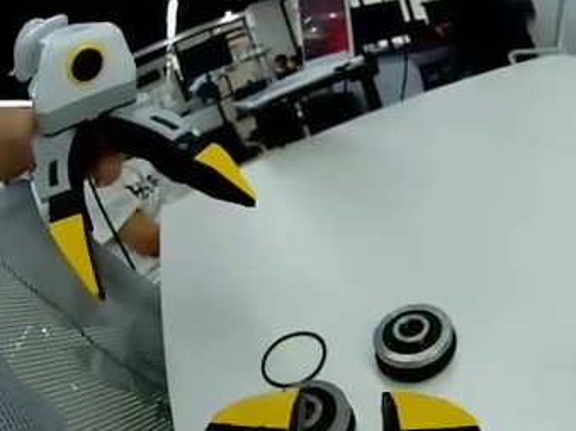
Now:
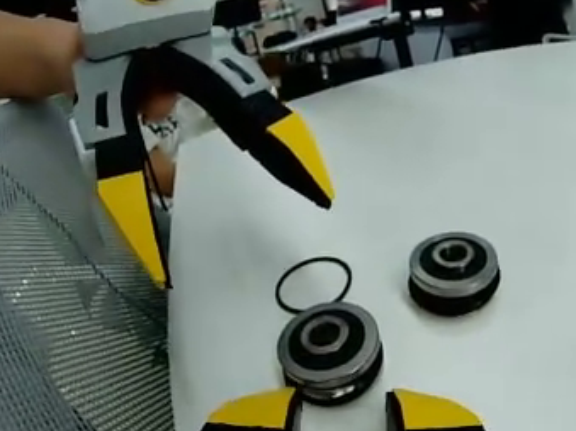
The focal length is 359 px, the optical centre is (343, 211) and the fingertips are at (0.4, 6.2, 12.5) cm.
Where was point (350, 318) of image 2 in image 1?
[324, 395]
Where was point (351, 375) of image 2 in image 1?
out of view
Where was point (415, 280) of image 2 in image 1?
[380, 356]
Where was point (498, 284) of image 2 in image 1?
[456, 345]
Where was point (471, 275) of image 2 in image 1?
[429, 346]
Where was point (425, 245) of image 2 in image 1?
[386, 322]
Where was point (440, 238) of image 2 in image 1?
[399, 313]
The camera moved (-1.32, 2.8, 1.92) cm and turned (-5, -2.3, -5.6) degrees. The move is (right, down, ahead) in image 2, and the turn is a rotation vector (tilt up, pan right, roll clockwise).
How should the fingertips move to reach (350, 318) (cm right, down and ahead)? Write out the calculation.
Match in image 1: (324, 395)
Lens distortion: too large to triangulate
Depth: about 14.2 cm
Right of the camera = (x - centre x) * depth / focal length = (350 - 343) * 14.2 / 359 = 0.3 cm
Down from the camera = (y - centre y) * depth / focal length = (318 - 211) * 14.2 / 359 = 4.2 cm
From the fingertips = (right, down, depth) - fingertips = (0.3, 4.2, 14.2) - (0.4, 6.2, 12.5) = (-0.1, -2.0, 1.7) cm
Would closing now pinch that exact spot? no
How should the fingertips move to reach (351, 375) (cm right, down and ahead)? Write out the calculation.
Match in image 1: out of view, so can't triangulate
Depth: about 12.1 cm
Right of the camera: about 0.3 cm
Down from the camera: about 6.0 cm
From the fingertips = (right, down, depth) - fingertips = (0.3, 6.0, 12.1) - (0.4, 6.2, 12.5) = (-0.1, -0.2, -0.4) cm
Would closing now pinch that exact spot? yes
